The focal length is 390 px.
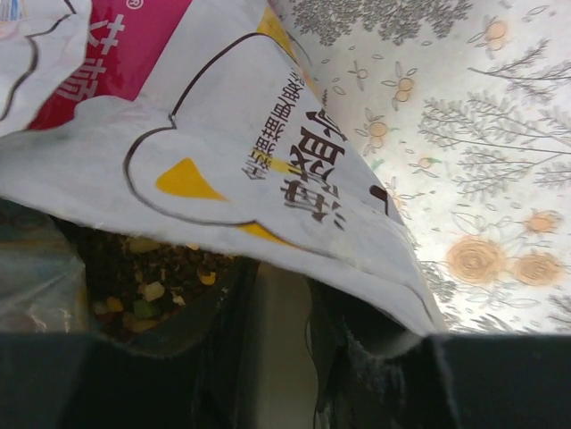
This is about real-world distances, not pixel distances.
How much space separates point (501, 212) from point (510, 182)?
0.02 m

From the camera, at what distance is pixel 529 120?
9.90 inches

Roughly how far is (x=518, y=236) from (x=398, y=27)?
6.78 inches

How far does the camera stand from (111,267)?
241 millimetres

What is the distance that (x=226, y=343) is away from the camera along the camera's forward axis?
87 millimetres

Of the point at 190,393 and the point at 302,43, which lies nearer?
the point at 190,393

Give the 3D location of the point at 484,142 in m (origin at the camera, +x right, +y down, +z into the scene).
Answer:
(0.137, -0.050, 0.267)

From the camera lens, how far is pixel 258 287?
5.23 inches

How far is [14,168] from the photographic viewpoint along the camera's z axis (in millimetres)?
94

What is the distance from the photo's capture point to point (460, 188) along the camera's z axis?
285mm

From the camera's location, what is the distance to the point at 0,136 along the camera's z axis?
0.308 ft

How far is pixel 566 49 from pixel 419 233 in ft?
0.50

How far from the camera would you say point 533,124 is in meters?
0.25

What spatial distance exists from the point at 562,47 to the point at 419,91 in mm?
83

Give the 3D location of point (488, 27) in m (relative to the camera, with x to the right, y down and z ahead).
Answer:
(0.127, -0.117, 0.241)

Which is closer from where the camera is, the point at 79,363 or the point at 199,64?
the point at 79,363

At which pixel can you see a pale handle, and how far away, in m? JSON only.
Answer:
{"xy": [278, 358], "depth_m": 0.122}

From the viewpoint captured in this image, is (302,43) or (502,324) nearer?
(302,43)
